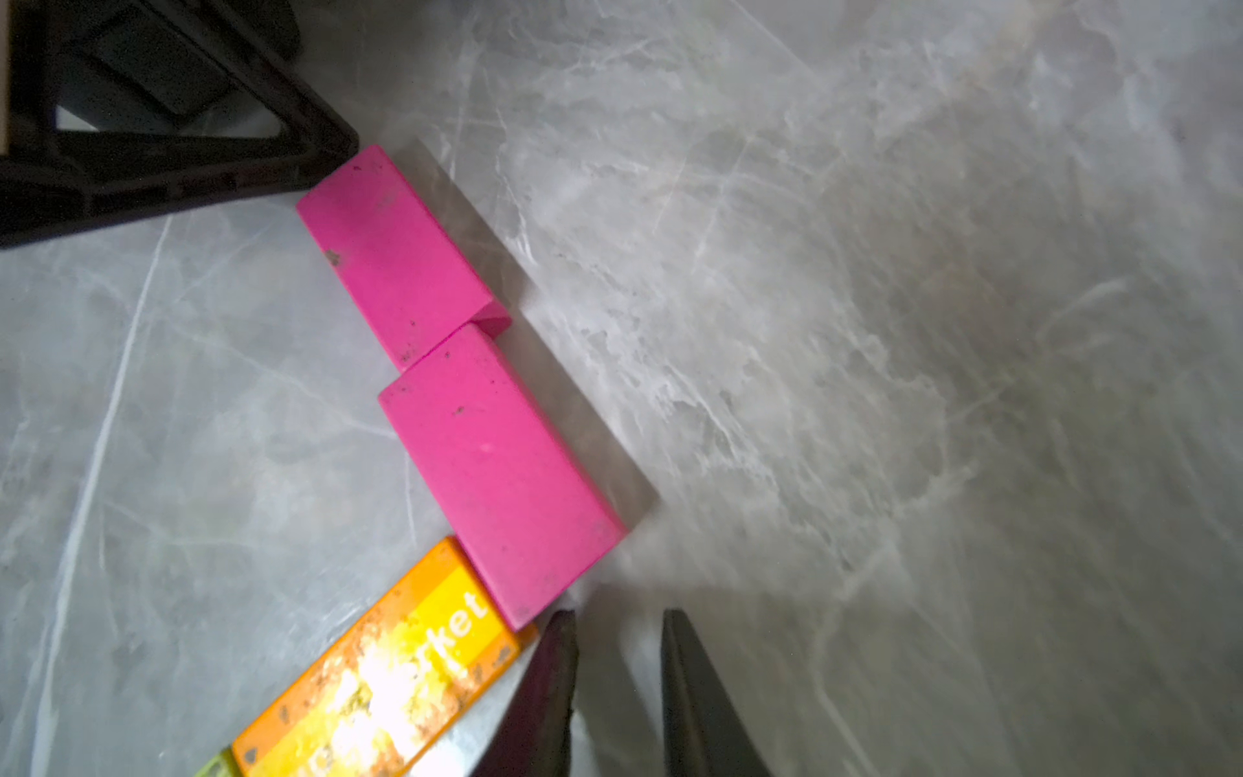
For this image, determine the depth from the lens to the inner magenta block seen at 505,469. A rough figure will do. The depth is 4 inches.
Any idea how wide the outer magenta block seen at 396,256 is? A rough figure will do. That'd be about 1 inch.
